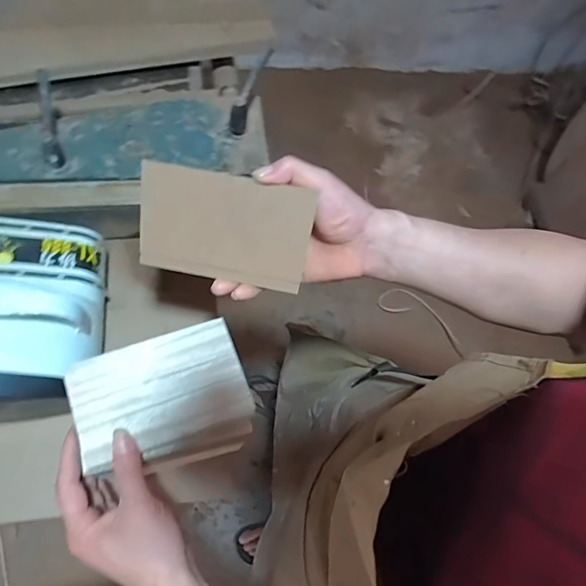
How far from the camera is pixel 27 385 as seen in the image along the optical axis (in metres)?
0.42

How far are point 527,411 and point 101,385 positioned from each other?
0.34 metres

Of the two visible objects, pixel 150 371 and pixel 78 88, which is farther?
pixel 78 88

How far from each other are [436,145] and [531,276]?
176.3 cm

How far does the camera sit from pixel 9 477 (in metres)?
0.47

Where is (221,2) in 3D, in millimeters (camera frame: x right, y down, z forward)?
(-147, -567, 887)

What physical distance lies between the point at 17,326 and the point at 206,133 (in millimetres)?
441

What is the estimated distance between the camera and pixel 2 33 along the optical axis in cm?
78.4

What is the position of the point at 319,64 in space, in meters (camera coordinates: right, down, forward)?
(0.117, -1.138, 2.295)

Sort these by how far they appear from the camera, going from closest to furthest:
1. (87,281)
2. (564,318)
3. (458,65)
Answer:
(564,318)
(87,281)
(458,65)

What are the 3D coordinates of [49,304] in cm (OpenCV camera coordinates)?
(-26.9, 1.3, 44.2)

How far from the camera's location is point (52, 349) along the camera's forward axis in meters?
0.45

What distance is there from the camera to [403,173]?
2.02 m

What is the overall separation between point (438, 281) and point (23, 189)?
1.841ft

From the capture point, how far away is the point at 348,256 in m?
0.42

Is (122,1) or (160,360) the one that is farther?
(122,1)

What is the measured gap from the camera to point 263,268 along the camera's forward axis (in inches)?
16.09

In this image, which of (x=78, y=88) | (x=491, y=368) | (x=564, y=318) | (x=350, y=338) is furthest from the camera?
(x=350, y=338)

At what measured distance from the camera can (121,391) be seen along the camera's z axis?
0.37 meters

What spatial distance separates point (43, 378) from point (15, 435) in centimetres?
13.1

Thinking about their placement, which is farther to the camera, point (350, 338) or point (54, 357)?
point (350, 338)

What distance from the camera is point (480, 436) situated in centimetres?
28.2

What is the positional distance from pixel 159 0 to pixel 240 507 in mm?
1322
